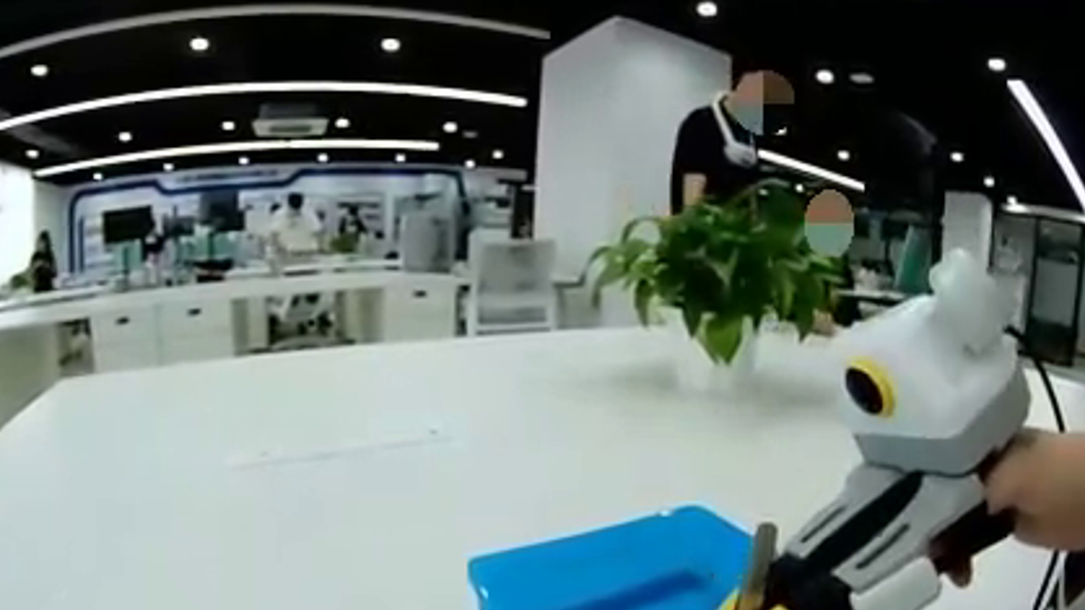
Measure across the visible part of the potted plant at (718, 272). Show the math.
Actual size ≈ 23.1 cm
Edge pixels: (690, 207), (752, 350)
Size in pixels = √((752 − 690)² + (350 − 207)²) = 156 px
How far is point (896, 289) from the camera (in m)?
1.697
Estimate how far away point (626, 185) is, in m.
3.131
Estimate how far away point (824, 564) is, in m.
0.204
